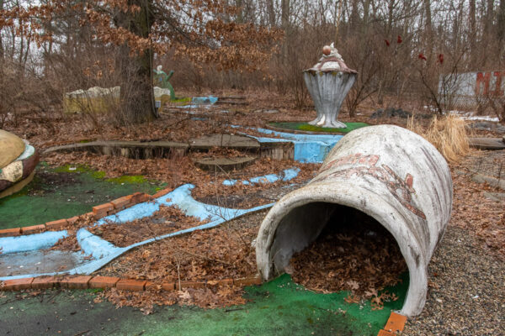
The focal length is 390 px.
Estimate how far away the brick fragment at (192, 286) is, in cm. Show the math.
Endpoints: (175, 286), (204, 283)
Actual span: about 25.1 cm
Span in the image = sqrt((204 - 175)^2 + (286 - 283)^2) = 29 px
Depth = focal length * actual span / span in the image = 390 * 25.1 / 29 = 337.6 cm
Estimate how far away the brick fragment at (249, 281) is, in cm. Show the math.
Endpoints: (234, 284), (262, 278)
Actual span: about 24.2 cm
Span in the image = sqrt((262 - 234)^2 + (284 - 278)^2) = 29 px
Depth = focal length * actual span / span in the image = 390 * 24.2 / 29 = 325.4 cm
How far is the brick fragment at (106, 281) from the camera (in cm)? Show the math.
Endpoints: (89, 281), (117, 281)
Actual span: about 24.7 cm
Span in the image = 117 - 89 = 28 px
Depth = focal length * actual span / span in the image = 390 * 24.7 / 28 = 344.0 cm
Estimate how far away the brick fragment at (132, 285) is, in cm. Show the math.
Endpoints: (116, 283), (145, 286)
Actual span: about 24.7 cm
Span in the image = sqrt((145 - 116)^2 + (286 - 283)^2) = 29 px
Depth = focal length * actual span / span in the image = 390 * 24.7 / 29 = 332.2 cm
